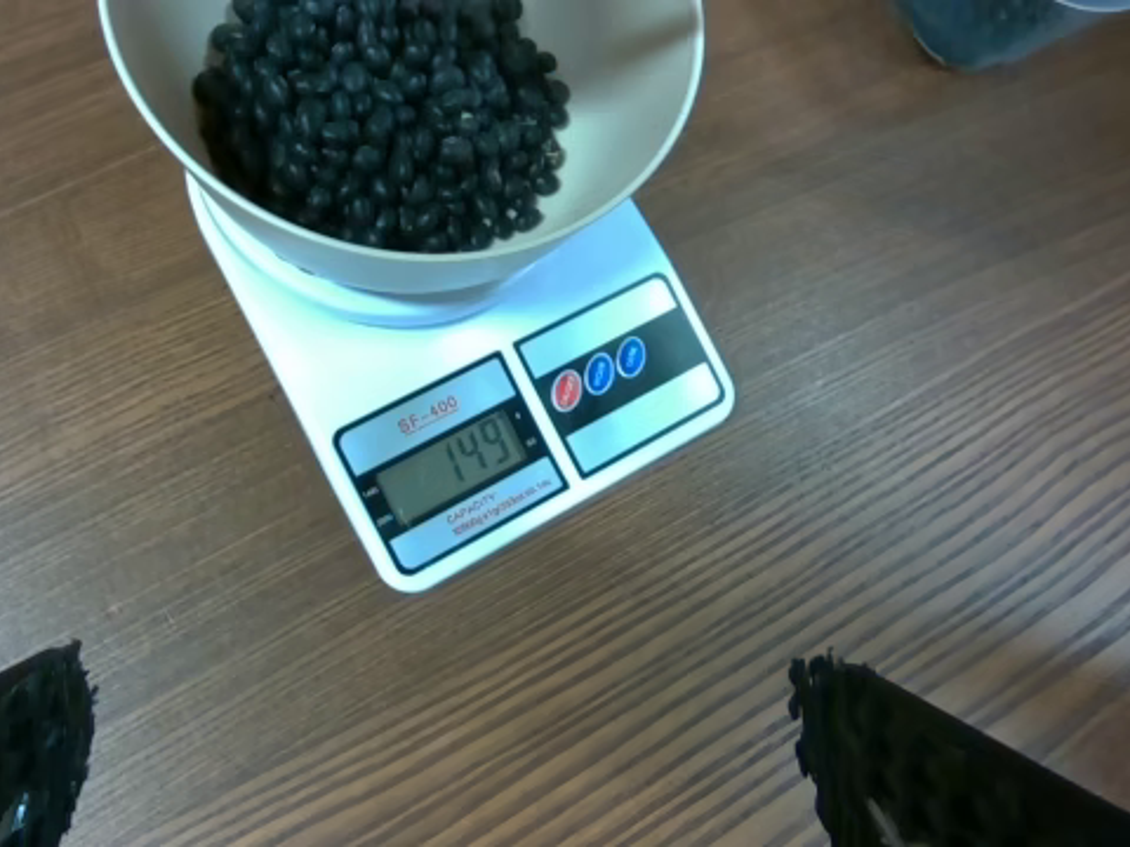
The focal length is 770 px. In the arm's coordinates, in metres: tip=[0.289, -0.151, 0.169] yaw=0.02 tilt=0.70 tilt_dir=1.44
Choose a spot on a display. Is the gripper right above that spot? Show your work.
Display: pixel (479, 450)
Where the gripper would land: (398, 640)
Error right in the picture ≈ 0.026 m
Error up in the picture ≈ 0.065 m
Picture right, in the arm's axes = (cos(yaw), sin(yaw)) = (cos(0.02), sin(0.02)) = (1.000, 0.020)
Picture up, in the arm's axes = (-sin(yaw), cos(yaw)) = (-0.020, 1.000)
Move = error right × picture right + error up × picture up = 0.026 × (1.000, 0.020) + 0.065 × (-0.020, 1.000) = (0.025, 0.066) m
Goal = tip + move = (0.289, -0.151) + (0.025, 0.066) = (0.314, -0.085) m
Length of the move = √(0.025² + 0.066²) = 0.071 m
Lined up (within 0.02 m)? 0.071 ≥ 0.02, so no
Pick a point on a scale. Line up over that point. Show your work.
Scale: pixel (490, 398)
Where the gripper would land: (398, 640)
Error right in the picture ≈ 0.030 m
Error up in the picture ≈ 0.084 m
Picture right, in the arm's axes = (cos(yaw), sin(yaw)) = (cos(0.02), sin(0.02)) = (1.000, 0.020)
Picture up, in the arm's axes = (-sin(yaw), cos(yaw)) = (-0.020, 1.000)
Move = error right × picture right + error up × picture up = 0.030 × (1.000, 0.020) + 0.084 × (-0.020, 1.000) = (0.028, 0.085) m
Goal = tip + move = (0.289, -0.151) + (0.028, 0.085) = (0.317, -0.066) m
Length of the move = √(0.028² + 0.085²) = 0.089 m
Lined up already (within 0.02 m)? 0.089 ≥ 0.02, so no
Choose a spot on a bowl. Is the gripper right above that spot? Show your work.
Bowl: pixel (627, 43)
Where the gripper would land: (398, 640)
Error right in the picture ≈ 0.068 m
Error up in the picture ≈ 0.195 m
Picture right, in the arm's axes = (cos(yaw), sin(yaw)) = (cos(0.02), sin(0.02)) = (1.000, 0.020)
Picture up, in the arm's axes = (-sin(yaw), cos(yaw)) = (-0.020, 1.000)
Move = error right × picture right + error up × picture up = 0.068 × (1.000, 0.020) + 0.195 × (-0.020, 1.000) = (0.064, 0.196) m
Goal = tip + move = (0.289, -0.151) + (0.064, 0.196) = (0.353, 0.045) m
Length of the move = √(0.064² + 0.196²) = 0.206 m
Lined up (within 0.02 m)? 0.206 ≥ 0.02, so no
